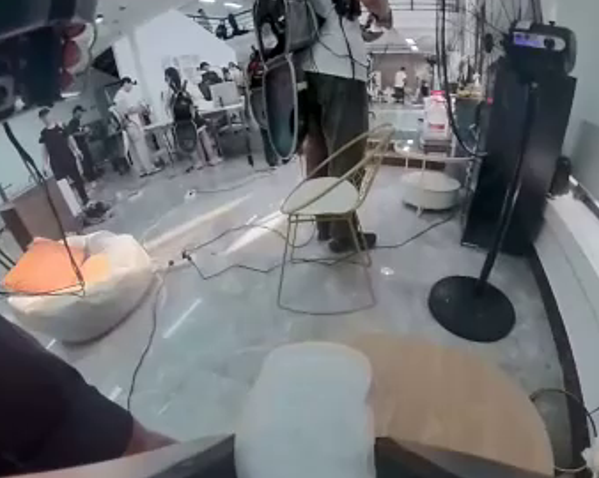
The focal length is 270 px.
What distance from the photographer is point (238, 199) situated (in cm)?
270.1

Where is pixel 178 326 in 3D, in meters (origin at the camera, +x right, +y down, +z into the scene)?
(-0.629, 0.425, 1.252)

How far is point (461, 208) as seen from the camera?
6.611 ft

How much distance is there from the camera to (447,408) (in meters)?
0.342

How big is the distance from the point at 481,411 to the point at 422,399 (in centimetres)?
10.6

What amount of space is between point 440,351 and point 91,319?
1578 millimetres

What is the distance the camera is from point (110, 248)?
1586 mm

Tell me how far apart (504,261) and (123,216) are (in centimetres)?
362.8

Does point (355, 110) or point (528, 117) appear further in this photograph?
point (355, 110)

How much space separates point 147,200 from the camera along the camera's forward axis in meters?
3.203

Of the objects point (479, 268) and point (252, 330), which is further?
point (479, 268)

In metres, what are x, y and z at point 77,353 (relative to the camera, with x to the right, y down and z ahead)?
(-1.250, 0.557, 1.152)

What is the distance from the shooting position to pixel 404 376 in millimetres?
409

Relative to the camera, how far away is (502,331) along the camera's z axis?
3.137 feet

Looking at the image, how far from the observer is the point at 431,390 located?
0.375 m

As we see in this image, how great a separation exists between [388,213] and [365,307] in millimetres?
1065

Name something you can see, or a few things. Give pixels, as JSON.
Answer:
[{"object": "frosted container", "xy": [307, 425]}]

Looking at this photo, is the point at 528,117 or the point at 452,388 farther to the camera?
the point at 528,117
